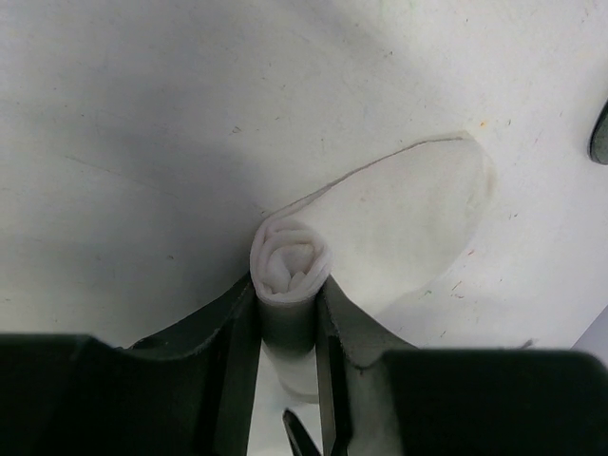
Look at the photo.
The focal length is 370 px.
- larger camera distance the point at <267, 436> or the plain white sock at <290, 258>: point at <267, 436>
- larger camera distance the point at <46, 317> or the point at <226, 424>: point at <46, 317>
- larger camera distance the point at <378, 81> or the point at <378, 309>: point at <378, 309>
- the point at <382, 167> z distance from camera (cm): 15.6
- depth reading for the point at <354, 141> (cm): 14.3
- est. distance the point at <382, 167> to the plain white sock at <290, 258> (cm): 5.6
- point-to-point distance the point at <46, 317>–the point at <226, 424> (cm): 7.5
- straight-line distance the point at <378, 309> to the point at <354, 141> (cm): 9.8
